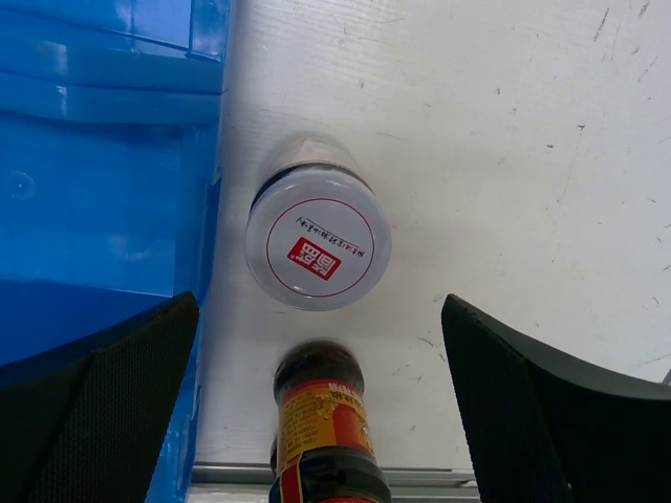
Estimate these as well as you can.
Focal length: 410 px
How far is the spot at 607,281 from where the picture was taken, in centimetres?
31.0
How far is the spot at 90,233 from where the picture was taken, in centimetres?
24.9
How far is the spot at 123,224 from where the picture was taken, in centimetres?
24.9
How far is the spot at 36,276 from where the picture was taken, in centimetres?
25.6
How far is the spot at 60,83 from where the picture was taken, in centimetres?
11.8
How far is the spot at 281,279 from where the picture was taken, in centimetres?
17.2
